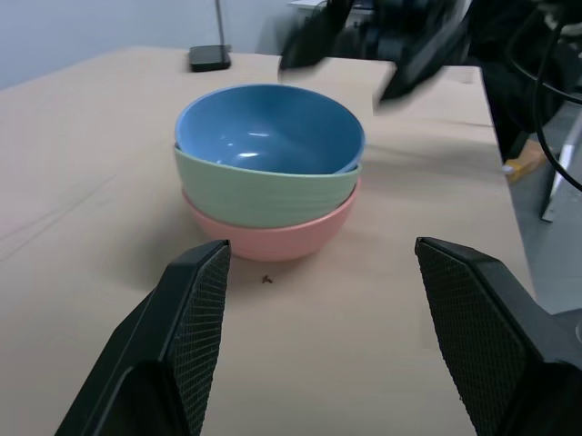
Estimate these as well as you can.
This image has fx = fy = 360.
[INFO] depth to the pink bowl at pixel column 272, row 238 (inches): 8.9
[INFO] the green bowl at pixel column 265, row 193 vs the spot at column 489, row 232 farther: spot at column 489, row 232
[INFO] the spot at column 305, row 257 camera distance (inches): 10.9
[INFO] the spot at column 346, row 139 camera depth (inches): 10.8
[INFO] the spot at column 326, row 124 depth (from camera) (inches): 11.5
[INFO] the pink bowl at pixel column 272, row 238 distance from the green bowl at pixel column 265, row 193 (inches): 1.3
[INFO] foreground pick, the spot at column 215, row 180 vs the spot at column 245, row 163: spot at column 215, row 180
